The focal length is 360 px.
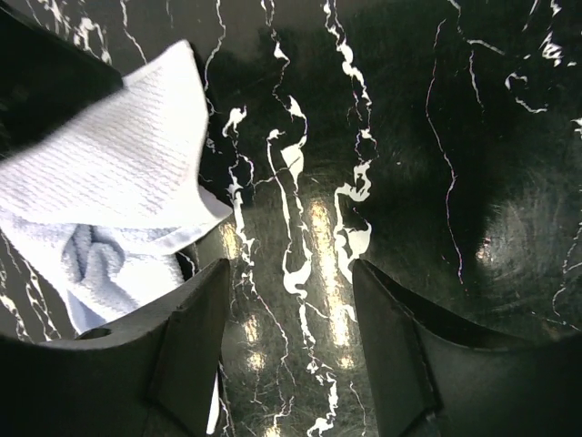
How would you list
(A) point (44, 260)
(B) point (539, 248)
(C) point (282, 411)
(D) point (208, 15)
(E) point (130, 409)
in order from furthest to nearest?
(A) point (44, 260) → (C) point (282, 411) → (D) point (208, 15) → (B) point (539, 248) → (E) point (130, 409)

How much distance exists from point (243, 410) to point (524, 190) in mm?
235

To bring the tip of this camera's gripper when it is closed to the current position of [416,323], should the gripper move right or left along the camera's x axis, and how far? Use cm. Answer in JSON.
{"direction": "right", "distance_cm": 3.0}

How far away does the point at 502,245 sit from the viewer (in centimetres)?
17.6

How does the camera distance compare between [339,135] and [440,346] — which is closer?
[440,346]

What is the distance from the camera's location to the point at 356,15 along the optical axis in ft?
0.615

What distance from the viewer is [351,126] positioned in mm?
198

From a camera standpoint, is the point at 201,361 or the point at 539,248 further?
the point at 539,248

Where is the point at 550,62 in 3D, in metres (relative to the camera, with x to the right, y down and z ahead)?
(0.114, -0.071, 0.157)

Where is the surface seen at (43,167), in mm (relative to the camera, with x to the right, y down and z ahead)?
(-180, -39, 252)

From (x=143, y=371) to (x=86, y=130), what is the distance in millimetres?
240

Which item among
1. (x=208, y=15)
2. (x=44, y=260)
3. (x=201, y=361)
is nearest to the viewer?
(x=201, y=361)

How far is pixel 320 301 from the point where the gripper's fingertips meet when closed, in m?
0.082

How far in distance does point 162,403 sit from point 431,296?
0.158 m

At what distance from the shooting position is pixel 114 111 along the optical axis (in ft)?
0.832

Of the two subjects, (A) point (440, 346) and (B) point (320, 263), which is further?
(B) point (320, 263)

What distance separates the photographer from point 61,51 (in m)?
0.173

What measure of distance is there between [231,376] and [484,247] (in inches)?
7.66

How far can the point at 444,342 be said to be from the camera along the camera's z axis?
0.213ft

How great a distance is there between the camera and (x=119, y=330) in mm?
77

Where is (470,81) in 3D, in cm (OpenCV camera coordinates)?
(8.5, -6.8, 17.1)

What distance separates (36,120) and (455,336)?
0.204 metres

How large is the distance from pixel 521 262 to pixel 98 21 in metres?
0.321

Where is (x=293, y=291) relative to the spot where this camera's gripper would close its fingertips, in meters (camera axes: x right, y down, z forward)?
(0.001, 0.025, 0.081)

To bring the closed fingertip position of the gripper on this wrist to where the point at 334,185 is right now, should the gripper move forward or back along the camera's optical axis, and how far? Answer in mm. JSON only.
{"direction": "forward", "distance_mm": 58}

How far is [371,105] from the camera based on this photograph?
19.2cm

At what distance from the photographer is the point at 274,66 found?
0.693ft
